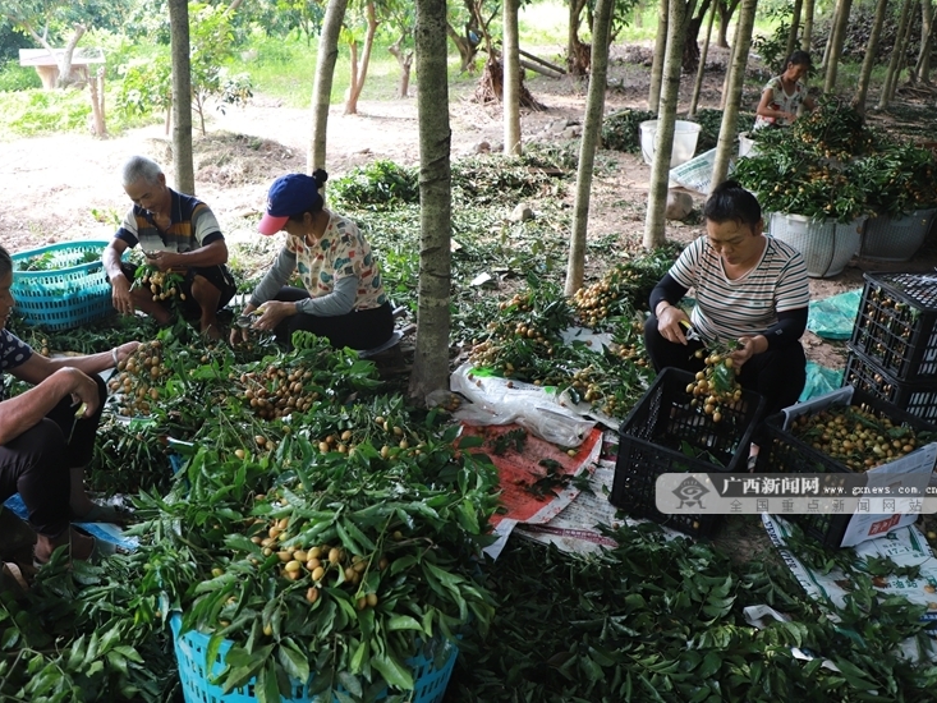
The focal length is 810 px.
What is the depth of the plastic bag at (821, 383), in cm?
433.2
